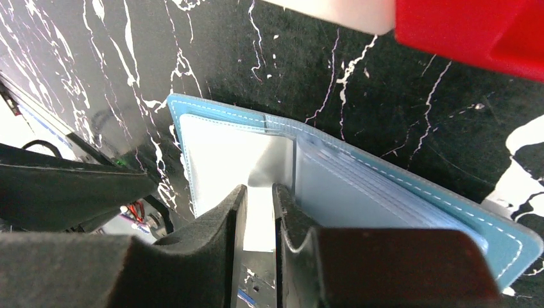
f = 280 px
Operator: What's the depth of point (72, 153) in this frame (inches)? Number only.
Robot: 15.8
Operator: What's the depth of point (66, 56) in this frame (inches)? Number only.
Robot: 9.2
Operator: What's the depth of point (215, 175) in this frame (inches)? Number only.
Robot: 6.5
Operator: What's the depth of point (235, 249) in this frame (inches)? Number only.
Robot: 4.7
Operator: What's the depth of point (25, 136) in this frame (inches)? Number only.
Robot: 20.3
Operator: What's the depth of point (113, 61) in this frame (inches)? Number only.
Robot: 7.4
